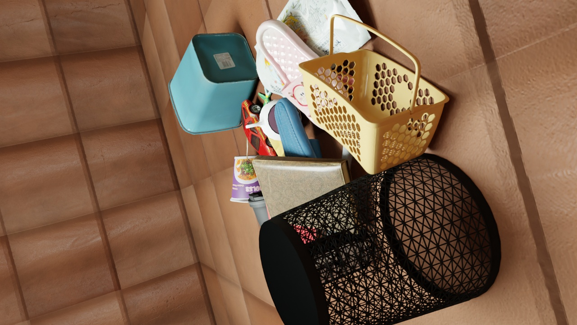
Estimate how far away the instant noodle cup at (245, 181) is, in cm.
115.8
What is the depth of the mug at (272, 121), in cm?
89.2
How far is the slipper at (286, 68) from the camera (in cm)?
70.4
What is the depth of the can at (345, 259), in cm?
75.8
